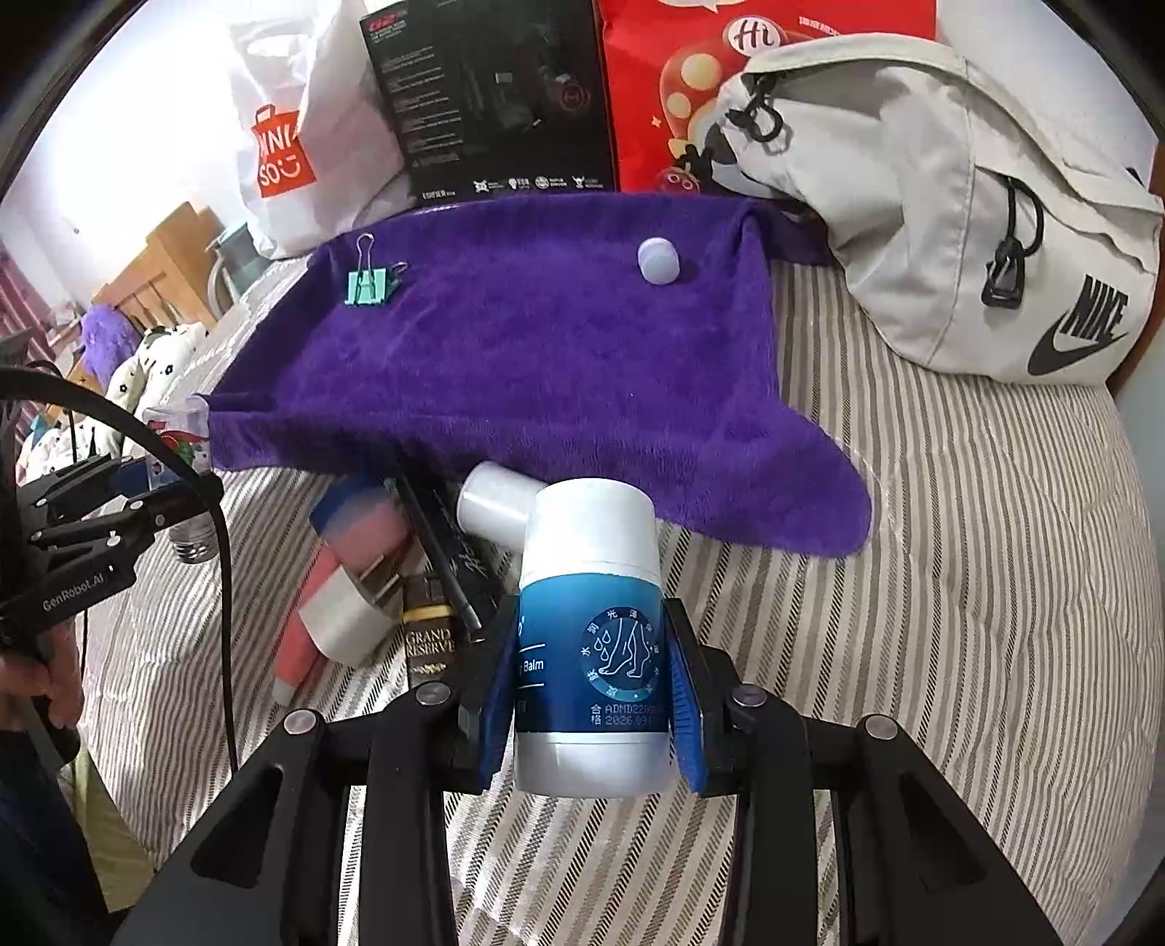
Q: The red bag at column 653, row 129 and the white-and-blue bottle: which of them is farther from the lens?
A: red bag
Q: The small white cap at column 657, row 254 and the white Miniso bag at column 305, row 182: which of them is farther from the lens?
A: white Miniso bag
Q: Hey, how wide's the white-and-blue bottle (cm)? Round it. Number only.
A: 3
